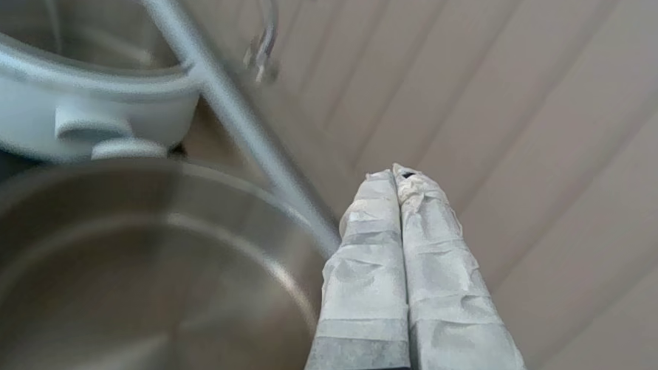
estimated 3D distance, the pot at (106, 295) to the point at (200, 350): 0.10 m
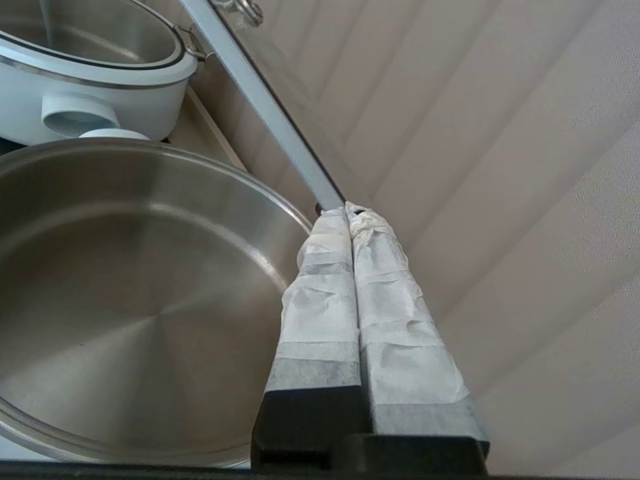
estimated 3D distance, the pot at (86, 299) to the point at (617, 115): 0.46 m
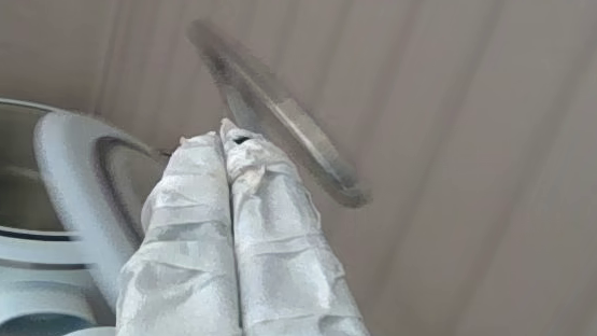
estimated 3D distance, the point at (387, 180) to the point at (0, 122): 0.44 m
